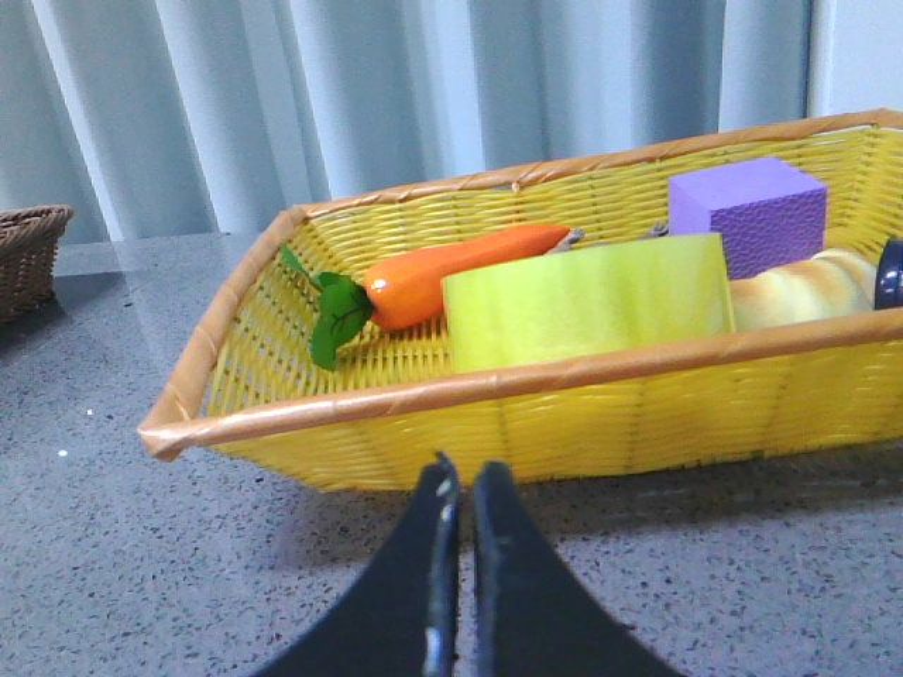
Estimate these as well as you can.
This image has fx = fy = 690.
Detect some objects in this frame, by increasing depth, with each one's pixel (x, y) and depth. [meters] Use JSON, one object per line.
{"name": "yellow-green block", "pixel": [589, 299], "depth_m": 0.222}
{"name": "yellow basket", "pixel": [244, 382], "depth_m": 0.278}
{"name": "beige ridged object", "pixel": [834, 282], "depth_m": 0.293}
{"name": "purple block", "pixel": [768, 213], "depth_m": 0.344}
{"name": "orange toy carrot", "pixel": [404, 289], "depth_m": 0.380}
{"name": "brown wicker basket", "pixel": [28, 237], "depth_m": 0.525}

